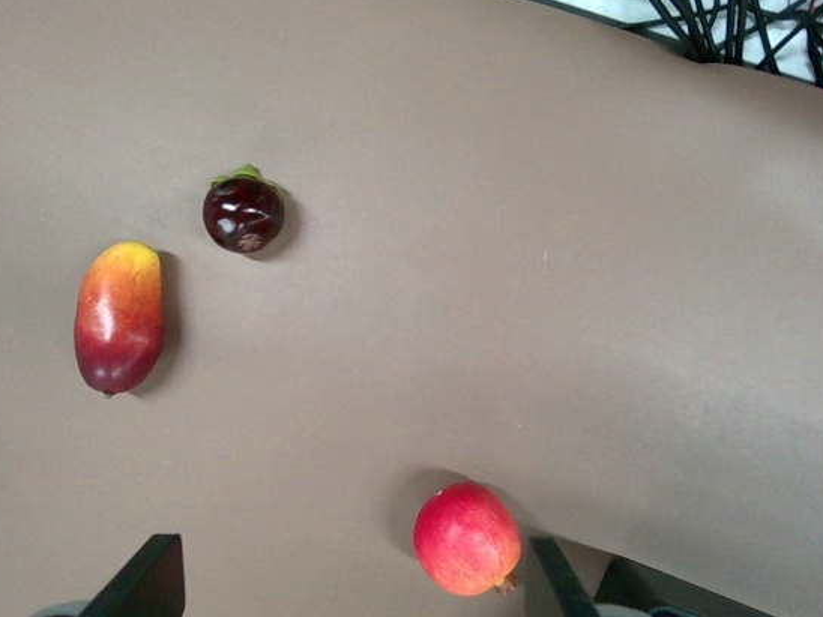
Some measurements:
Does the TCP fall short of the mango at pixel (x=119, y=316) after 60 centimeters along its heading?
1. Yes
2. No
2
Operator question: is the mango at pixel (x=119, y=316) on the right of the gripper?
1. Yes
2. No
2
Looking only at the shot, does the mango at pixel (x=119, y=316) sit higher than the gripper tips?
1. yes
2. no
1
